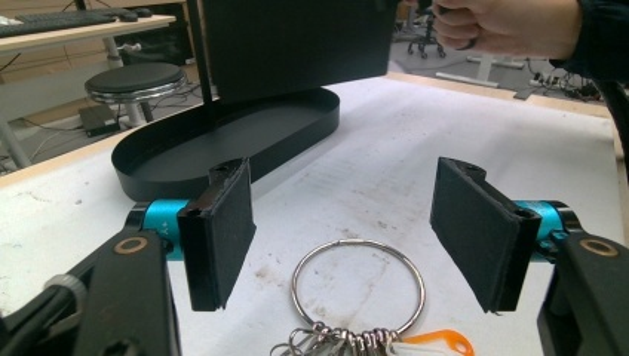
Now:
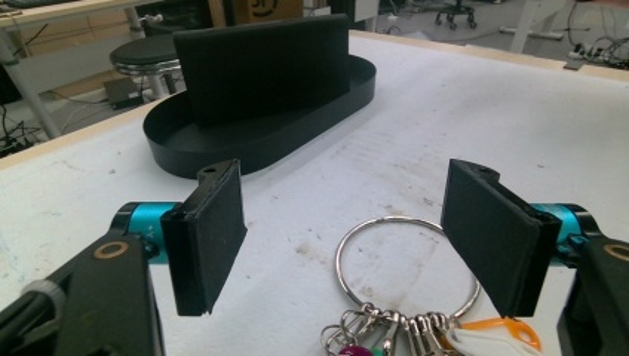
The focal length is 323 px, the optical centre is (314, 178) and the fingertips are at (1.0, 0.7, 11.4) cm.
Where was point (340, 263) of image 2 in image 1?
[297, 285]
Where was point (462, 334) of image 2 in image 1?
[402, 347]
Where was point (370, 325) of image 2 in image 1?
[319, 343]
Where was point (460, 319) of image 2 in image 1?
[402, 334]
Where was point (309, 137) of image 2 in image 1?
[275, 165]
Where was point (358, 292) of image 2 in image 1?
[311, 313]
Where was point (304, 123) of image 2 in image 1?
[270, 152]
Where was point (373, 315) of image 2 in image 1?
[322, 333]
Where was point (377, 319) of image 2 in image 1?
[326, 337]
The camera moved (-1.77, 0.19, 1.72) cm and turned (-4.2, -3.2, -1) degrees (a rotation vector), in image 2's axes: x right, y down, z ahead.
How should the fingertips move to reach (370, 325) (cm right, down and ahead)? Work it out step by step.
Match in image 1: (319, 343)
Lens distortion: small
With the camera's turn undone = (319, 343) rotated by (4.2, 3.2, 1) degrees = (334, 315)
Shift in x = 334 - 370 = -36 px
Pixels from centre = 334 - 314 = 20 px
Depth = (focal length * move right - pixels from centre * move ahead) / shift = (323 * (-1.77) - 20 * 1.72) / (-36) = (-571.71 - 34.4) / (-36) = -606.11 / (-36) = 16.8 cm
Right of the camera = (x - centre x) * depth / focal length = (370 - 314) * 16.8 / 323 = 2.9 cm
Down from the camera = (y - centre y) * depth / focal length = (325 - 178) * 16.8 / 323 = 7.6 cm
Offset = (right, down, depth) - fingertips = (2.9, 7.6, 16.8) - (1.0, 0.7, 11.4) = (1.9, 6.9, 5.4) cm
Would the fingertips close on that exact spot? no
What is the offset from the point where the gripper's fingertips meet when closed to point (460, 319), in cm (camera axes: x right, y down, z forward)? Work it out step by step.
Match in image 1: (402, 334)
Lens distortion: small
With the camera's turn undone = (402, 334) rotated by (4.2, 3.2, 1) degrees = (416, 310)
Shift in x = 416 - 460 = -44 px
Pixels from centre = 416 - 314 = 102 px
Depth = (focal length * move right - pixels from centre * move ahead) / shift = (323 * (-1.77) - 102 * 1.72) / (-44) = (-571.71 - 175.44) / (-44) = -747.15 / (-44) = 17.0 cm
Right of the camera = (x - centre x) * depth / focal length = (460 - 314) * 17.0 / 323 = 7.7 cm
Down from the camera = (y - centre y) * depth / focal length = (319 - 178) * 17.0 / 323 = 7.4 cm
Offset = (right, down, depth) - fingertips = (7.7, 7.4, 17.0) - (1.0, 0.7, 11.4) = (6.7, 6.7, 5.6) cm
Would the fingertips close on that exact spot? no
